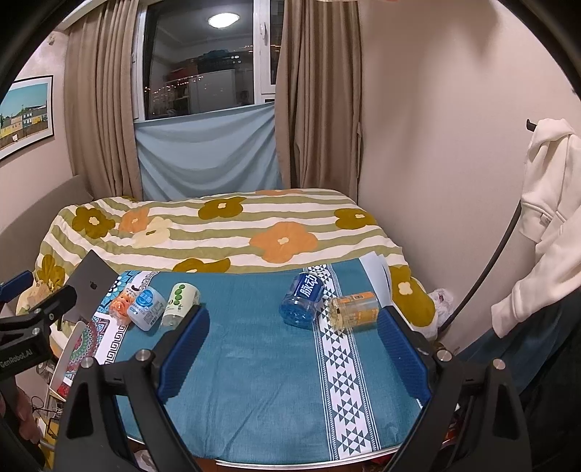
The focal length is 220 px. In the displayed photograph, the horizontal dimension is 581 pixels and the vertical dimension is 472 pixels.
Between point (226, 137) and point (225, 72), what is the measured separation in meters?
0.517

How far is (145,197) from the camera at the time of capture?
1.504m

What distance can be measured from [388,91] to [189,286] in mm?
1265

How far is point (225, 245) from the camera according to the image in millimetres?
937

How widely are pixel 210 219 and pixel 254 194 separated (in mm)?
363

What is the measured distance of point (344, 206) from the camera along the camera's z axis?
1.234 metres

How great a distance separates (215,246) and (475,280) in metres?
1.037

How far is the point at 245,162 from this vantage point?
5.048 feet

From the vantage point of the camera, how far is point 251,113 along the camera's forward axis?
1.349 metres

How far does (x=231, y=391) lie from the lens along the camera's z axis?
0.938ft

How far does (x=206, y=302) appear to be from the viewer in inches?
17.40

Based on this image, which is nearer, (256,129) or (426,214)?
(426,214)

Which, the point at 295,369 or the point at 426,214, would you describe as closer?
the point at 295,369

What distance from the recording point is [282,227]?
103.9 cm

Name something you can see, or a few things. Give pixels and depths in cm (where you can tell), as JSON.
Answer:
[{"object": "yellow-orange cup", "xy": [354, 312], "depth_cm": 35.7}, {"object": "white hoodie", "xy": [545, 225]}, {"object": "blue cup", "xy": [303, 300], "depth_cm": 37.4}]

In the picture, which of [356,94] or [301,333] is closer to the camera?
[301,333]

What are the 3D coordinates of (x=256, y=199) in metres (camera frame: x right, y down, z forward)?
(-0.201, -0.282, 1.268)

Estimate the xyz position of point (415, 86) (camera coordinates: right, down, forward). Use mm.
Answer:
(561, -733, 698)
